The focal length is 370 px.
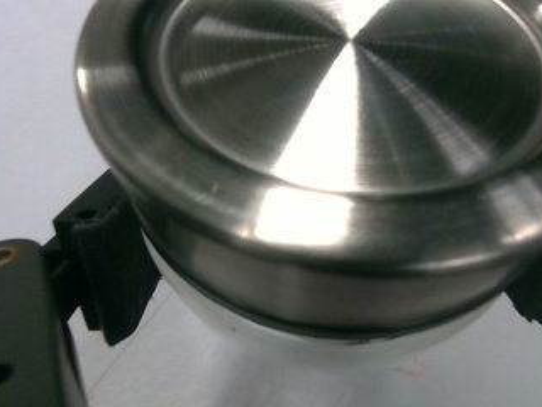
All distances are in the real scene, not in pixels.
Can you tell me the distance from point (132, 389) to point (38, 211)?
11.1cm

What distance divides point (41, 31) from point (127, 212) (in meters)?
0.283

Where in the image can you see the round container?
[361, 160]

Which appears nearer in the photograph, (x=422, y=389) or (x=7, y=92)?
(x=422, y=389)

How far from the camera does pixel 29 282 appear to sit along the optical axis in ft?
0.207

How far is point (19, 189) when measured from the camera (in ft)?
0.704

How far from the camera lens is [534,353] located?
16.6cm

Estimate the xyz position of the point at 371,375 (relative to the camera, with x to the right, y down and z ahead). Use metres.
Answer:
(0.045, 0.077, 0.161)

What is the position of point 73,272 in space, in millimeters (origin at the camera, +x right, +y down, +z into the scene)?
(-39, 14, 75)

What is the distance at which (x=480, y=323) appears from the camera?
0.173m

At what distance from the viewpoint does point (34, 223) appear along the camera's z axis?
0.667 ft

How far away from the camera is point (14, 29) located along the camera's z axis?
0.287 m

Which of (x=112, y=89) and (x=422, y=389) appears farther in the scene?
(x=422, y=389)

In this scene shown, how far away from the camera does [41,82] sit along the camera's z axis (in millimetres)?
259

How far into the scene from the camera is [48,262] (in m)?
0.073

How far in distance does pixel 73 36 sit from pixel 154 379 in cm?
25.4

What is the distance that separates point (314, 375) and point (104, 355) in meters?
0.094

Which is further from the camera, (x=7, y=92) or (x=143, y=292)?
(x=7, y=92)
